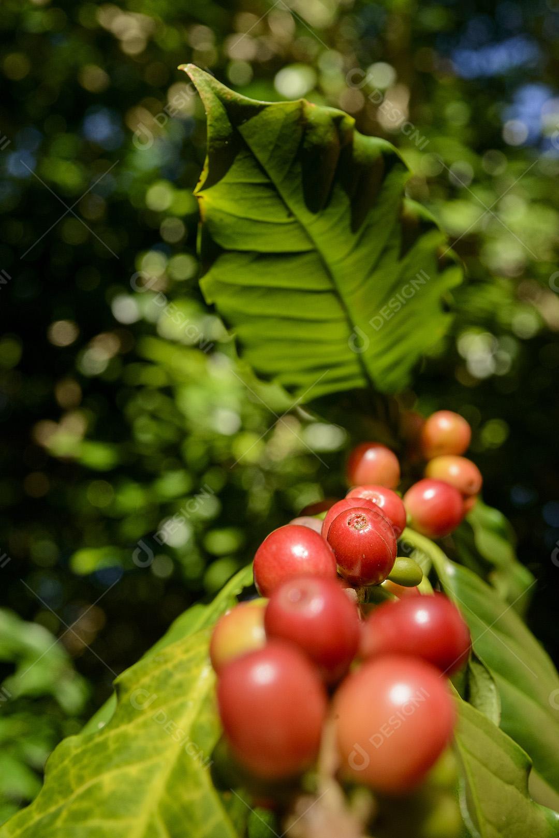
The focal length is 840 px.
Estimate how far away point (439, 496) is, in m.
0.164
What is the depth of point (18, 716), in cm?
21.9
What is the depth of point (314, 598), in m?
0.104
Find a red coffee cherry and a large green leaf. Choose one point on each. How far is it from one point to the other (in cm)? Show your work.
Red coffee cherry: pixel (273, 710), depth ≈ 9.6 cm
Large green leaf: pixel (315, 245), depth ≈ 16.6 cm
Offset across the image ≈ 6.8 cm
Depth offset = 16.6 - 9.6 = 7.0 cm
Total distance = √(offset across the image² + depth offset²) = √(6.8² + 7.0²) = 9.8 cm
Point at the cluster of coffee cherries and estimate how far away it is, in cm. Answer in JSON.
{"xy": [351, 632], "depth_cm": 10.5}
